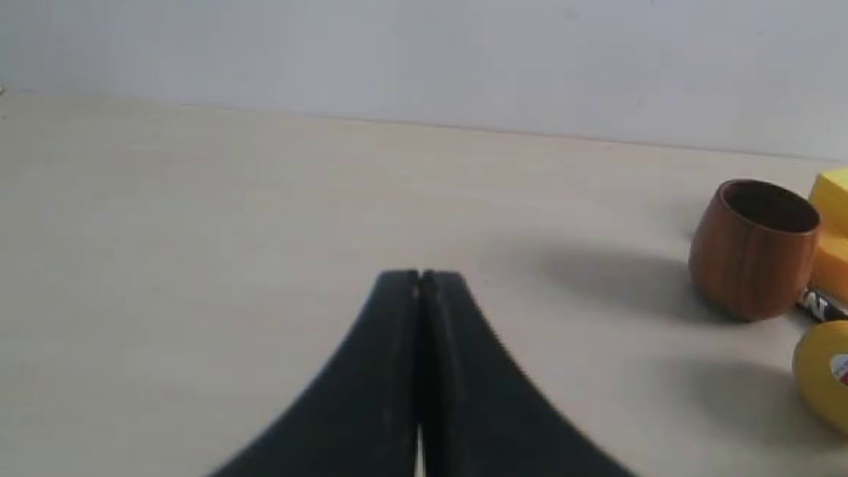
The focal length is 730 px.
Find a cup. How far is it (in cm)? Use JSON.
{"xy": [756, 234], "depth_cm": 45.7}
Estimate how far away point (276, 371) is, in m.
0.419
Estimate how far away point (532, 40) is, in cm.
65.8
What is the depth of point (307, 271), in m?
0.496
